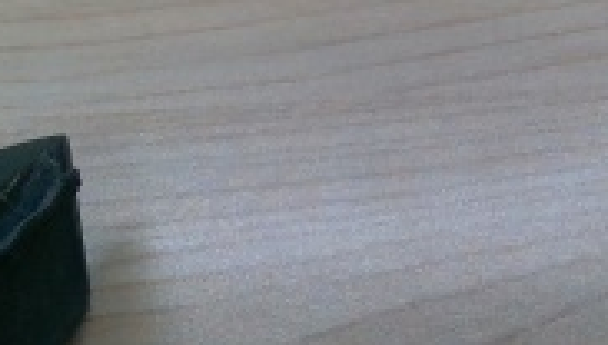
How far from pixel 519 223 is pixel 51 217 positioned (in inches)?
2.39

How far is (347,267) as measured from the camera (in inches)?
3.91

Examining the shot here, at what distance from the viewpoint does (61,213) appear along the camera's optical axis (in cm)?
8.1

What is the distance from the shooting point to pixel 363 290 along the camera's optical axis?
0.321 ft

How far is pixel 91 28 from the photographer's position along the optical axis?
118 mm

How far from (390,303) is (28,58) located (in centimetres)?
6.8

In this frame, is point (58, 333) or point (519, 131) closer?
point (58, 333)

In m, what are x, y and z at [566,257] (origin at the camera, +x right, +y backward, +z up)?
(0.036, -0.097, -0.012)

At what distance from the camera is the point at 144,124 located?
110 mm

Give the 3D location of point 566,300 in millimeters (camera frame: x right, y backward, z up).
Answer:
(35, -95, -17)

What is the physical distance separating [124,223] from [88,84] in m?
0.024

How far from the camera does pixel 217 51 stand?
4.50 inches

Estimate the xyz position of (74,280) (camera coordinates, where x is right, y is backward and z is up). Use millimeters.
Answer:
(-26, -86, -12)

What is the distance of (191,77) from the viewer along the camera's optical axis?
0.370 feet

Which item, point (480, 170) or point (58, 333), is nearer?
point (58, 333)

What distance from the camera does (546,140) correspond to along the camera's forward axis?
0.104 meters

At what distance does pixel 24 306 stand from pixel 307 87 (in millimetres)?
52

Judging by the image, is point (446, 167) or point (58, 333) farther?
point (446, 167)

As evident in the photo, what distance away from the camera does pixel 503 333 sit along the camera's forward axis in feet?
0.309
